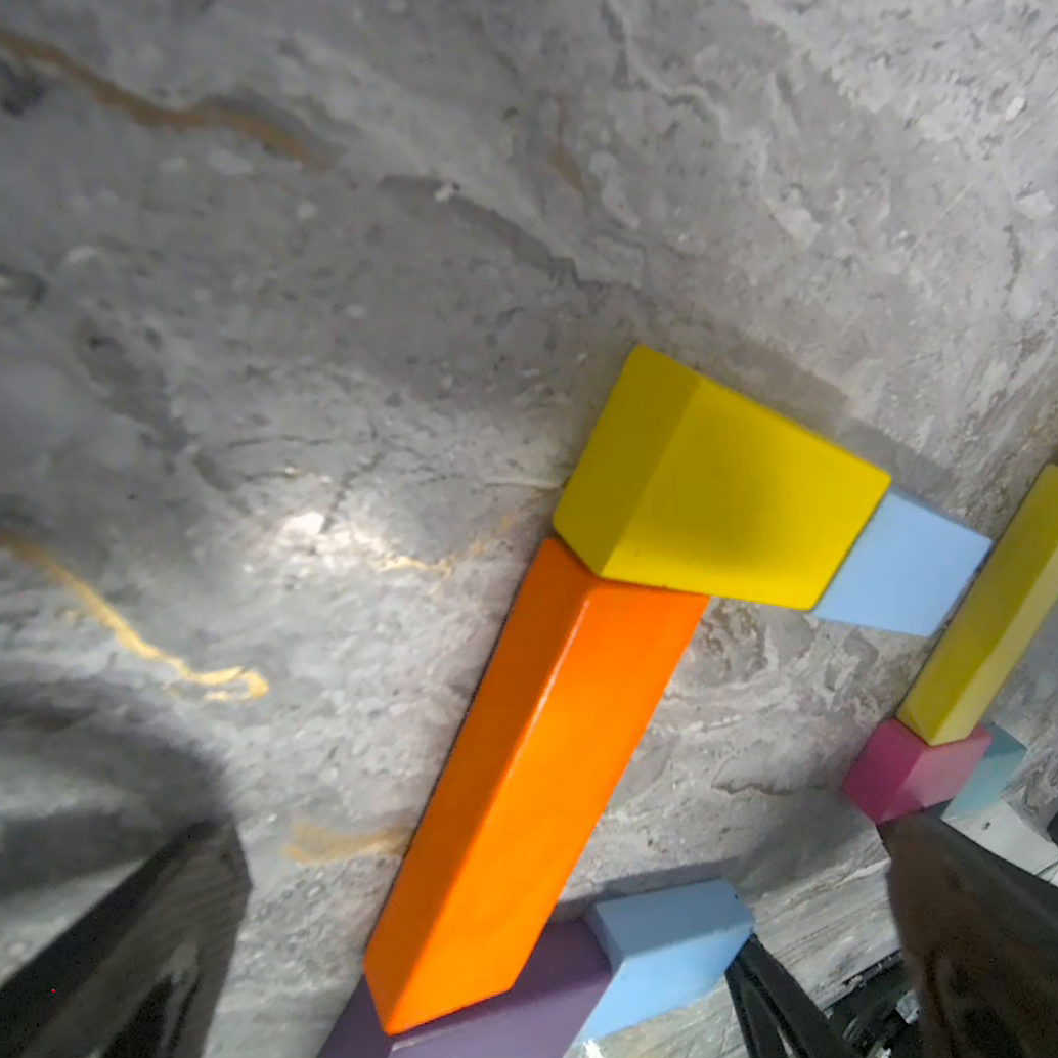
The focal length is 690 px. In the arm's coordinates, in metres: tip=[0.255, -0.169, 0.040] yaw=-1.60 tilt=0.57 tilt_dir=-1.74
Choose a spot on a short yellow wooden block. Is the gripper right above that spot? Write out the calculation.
Short yellow wooden block: pixel (713, 500)
Where the gripper would land: (500, 759)
Offset right in the image ≈ 0.036 m
Offset up in the image ≈ 0.036 m
Image right, in the arm's axes = (cos(yaw), sin(yaw)) = (cos(-1.60), sin(-1.60)) = (-0.029, -1.000)
Image up, in the arm's axes = (-sin(yaw), cos(yaw)) = (1.000, -0.029)
Move = offset right × image right + offset up × image up = 0.036 × (-0.029, -1.000) + 0.036 × (1.000, -0.029) = (0.035, -0.037) m
New position = tip + move = (0.255, -0.169) + (0.035, -0.037) = (0.290, -0.206) m
Distance to move = √(0.035² + (-0.037)²) = 0.051 m
Lined up (within 0.02 m)? 0.051 ≥ 0.02, so no
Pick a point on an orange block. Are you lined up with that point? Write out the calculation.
Orange block: pixel (597, 637)
Where the gripper would land: (500, 759)
Offset right in the image ≈ 0.016 m
Offset up in the image ≈ 0.018 m
Image right, in the arm's axes = (cos(yaw), sin(yaw)) = (cos(-1.60), sin(-1.60)) = (-0.029, -1.000)
Image up, in the arm's axes = (-sin(yaw), cos(yaw)) = (1.000, -0.029)
Move = offset right × image right + offset up × image up = 0.016 × (-0.029, -1.000) + 0.018 × (1.000, -0.029) = (0.018, -0.017) m
New position = tip + move = (0.255, -0.169) + (0.018, -0.017) = (0.273, -0.186) m
Distance to move = √(0.018² + (-0.017)²) = 0.025 m
Lined up (within 0.02 m)? 0.025 ≥ 0.02, so no
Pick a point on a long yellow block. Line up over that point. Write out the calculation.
Long yellow block: pixel (1054, 530)
Where the gripper would land: (500, 759)
Offset right in the image ≈ 0.179 m
Offset up in the image ≈ -0.024 m, after correcting for the viewing angle (in raw pixels, the point is above the landing spot)
Image right, in the arm's axes = (cos(yaw), sin(yaw)) = (cos(-1.60), sin(-1.60)) = (-0.029, -1.000)
Image up, in the arm's axes = (-sin(yaw), cos(yaw)) = (1.000, -0.029)
Move = offset right × image right + offset up × image up = 0.179 × (-0.029, -1.000) + (-0.024) × (1.000, -0.029) = (-0.029, -0.178) m
New position = tip + move = (0.255, -0.169) + (-0.029, -0.178) = (0.226, -0.347) m
Distance to move = √((-0.029)² + (-0.178)²) = 0.180 m
Lined up already (within 0.02 m)? 0.180 ≥ 0.02, so no
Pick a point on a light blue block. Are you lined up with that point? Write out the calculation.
Light blue block: pixel (911, 565)
Where the gripper would land: (500, 759)
Offset right in the image ≈ 0.097 m
Offset up in the image ≈ 0.000 m
Image right, in the arm's axes = (cos(yaw), sin(yaw)) = (cos(-1.60), sin(-1.60)) = (-0.029, -1.000)
Image up, in the arm's axes = (-sin(yaw), cos(yaw)) = (1.000, -0.029)
Move = offset right × image right + offset up × image up = 0.097 × (-0.029, -1.000) + 0.000 × (1.000, -0.029) = (-0.003, -0.097) m
New position = tip + move = (0.255, -0.169) + (-0.003, -0.097) = (0.252, -0.266) m
Distance to move = √((-0.003)² + (-0.097)²) = 0.097 m
Lined up (within 0.02 m)? 0.097 ≥ 0.02, so no
